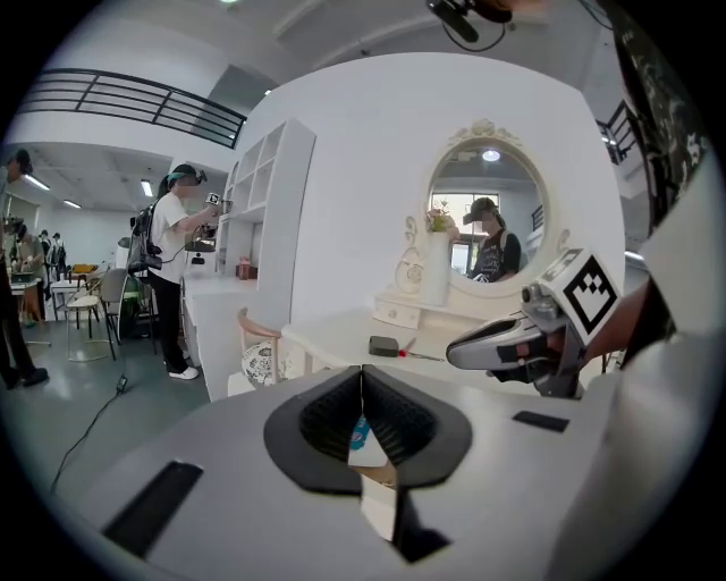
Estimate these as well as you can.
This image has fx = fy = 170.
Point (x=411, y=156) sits 0.66 metres from the camera.
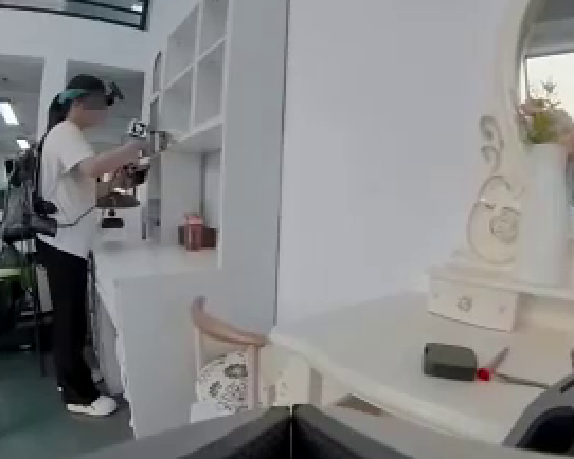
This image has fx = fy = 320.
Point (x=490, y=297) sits 0.50 metres from the camera.
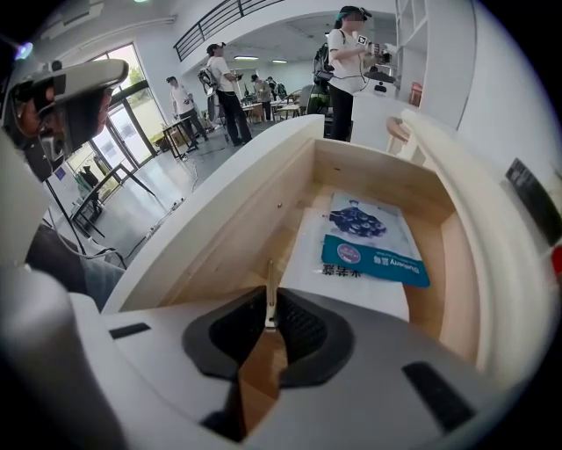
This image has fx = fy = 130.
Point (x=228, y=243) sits 0.10 metres from the camera.
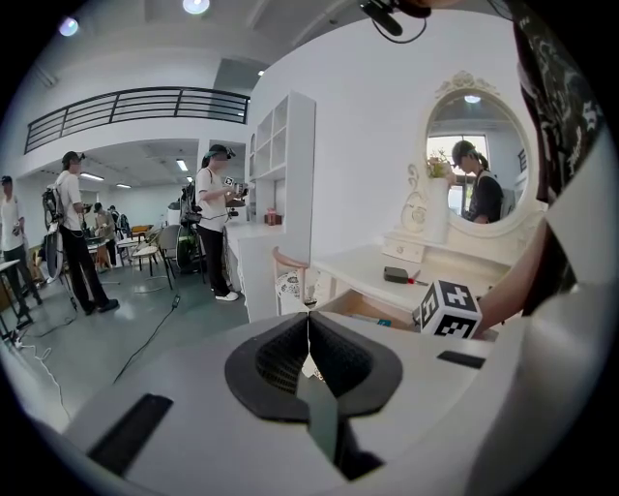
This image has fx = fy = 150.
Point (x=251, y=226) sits 1.39 metres from the camera.
